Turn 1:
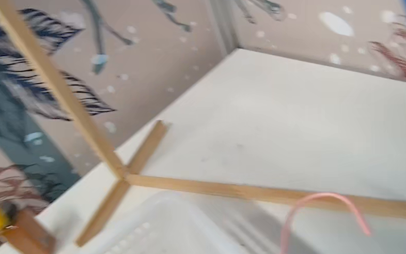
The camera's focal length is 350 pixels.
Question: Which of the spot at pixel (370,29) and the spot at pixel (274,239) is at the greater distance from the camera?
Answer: the spot at pixel (370,29)

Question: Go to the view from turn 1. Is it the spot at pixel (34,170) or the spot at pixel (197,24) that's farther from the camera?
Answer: the spot at pixel (197,24)

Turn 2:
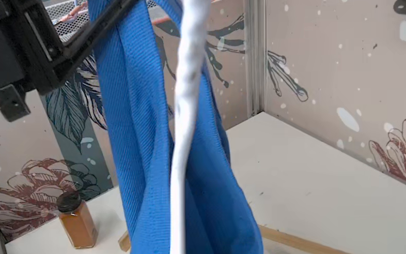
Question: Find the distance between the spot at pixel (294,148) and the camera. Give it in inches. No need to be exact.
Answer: 33 inches

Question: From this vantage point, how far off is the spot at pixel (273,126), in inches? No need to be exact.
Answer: 36 inches

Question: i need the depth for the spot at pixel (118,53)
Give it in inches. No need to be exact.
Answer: 9 inches

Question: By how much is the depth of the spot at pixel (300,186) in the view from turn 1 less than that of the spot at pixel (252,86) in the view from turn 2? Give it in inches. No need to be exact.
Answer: 21 inches

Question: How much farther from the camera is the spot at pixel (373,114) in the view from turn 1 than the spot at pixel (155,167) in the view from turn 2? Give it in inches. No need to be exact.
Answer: 12 inches

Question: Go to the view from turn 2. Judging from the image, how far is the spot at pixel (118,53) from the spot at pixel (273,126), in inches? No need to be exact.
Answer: 28 inches

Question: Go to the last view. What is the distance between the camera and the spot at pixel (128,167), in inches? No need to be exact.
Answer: 10 inches

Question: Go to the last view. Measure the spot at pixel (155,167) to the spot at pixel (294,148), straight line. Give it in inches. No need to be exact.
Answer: 26 inches

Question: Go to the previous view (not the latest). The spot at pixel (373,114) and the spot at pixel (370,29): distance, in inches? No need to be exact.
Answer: 6 inches

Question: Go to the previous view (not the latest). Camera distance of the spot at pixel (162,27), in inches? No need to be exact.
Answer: 31 inches

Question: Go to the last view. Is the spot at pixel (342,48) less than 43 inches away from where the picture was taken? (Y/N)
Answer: Y

